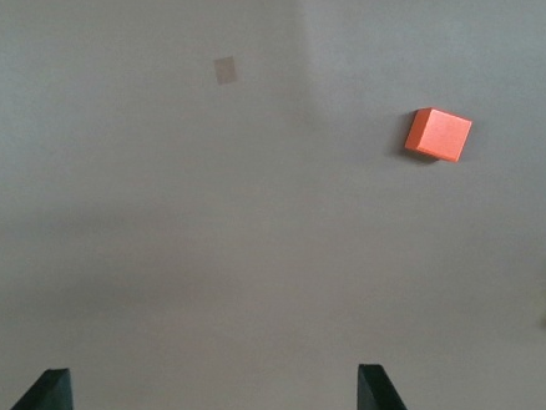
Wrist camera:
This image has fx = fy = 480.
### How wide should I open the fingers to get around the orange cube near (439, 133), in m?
0.06

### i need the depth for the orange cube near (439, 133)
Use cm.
54

